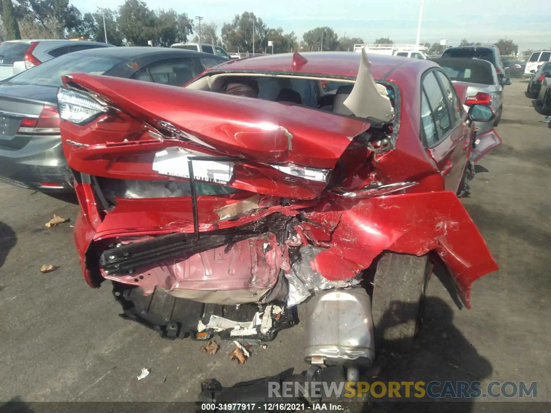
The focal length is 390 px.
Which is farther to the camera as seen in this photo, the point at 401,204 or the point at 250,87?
the point at 250,87

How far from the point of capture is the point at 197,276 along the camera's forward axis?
2.28 metres

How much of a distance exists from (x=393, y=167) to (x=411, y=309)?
2.80 ft

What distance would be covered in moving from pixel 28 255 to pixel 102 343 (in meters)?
1.57

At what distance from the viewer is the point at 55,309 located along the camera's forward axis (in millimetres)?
2826

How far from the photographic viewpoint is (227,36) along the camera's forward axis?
52.1m

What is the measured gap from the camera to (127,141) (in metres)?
1.89

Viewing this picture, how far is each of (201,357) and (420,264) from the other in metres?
1.43

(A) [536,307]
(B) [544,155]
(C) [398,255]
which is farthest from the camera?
(B) [544,155]

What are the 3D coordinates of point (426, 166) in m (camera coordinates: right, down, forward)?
(0.83, -0.22, 2.13)

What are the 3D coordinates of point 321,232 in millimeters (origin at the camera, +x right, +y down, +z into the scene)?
(256, 147, 2166)

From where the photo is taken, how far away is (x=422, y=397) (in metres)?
2.13

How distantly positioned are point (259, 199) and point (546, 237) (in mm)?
3381

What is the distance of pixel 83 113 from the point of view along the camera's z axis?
1928 millimetres

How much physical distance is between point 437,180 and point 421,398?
1208 mm

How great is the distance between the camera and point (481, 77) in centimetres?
815

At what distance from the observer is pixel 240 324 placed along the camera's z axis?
2498mm

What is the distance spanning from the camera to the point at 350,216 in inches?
83.0

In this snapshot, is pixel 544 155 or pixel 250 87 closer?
pixel 250 87

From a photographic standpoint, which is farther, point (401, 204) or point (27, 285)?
point (27, 285)

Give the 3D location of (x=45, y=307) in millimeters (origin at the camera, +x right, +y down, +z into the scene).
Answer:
(-1687, 742, 2842)

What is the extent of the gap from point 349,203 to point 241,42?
172 feet

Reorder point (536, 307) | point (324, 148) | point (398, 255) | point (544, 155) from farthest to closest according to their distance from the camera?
point (544, 155), point (536, 307), point (398, 255), point (324, 148)
